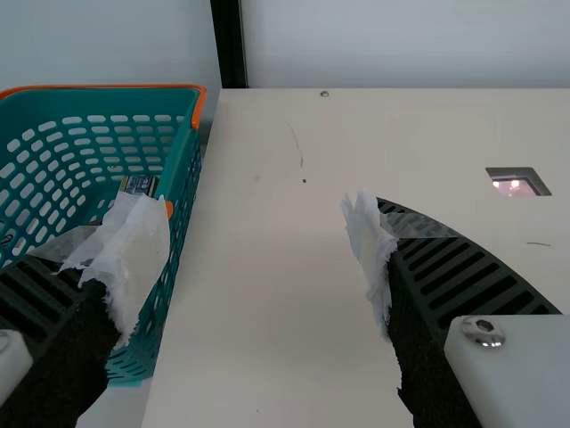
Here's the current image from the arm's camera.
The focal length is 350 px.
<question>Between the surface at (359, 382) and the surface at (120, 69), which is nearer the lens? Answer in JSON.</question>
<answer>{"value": "surface at (359, 382)"}</answer>
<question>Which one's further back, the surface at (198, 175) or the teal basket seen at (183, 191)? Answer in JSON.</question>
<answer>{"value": "surface at (198, 175)"}</answer>
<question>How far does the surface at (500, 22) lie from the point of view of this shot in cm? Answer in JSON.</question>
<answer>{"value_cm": 52.5}</answer>
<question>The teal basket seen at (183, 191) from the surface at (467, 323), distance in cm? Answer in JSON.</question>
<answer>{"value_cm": 34.3}</answer>
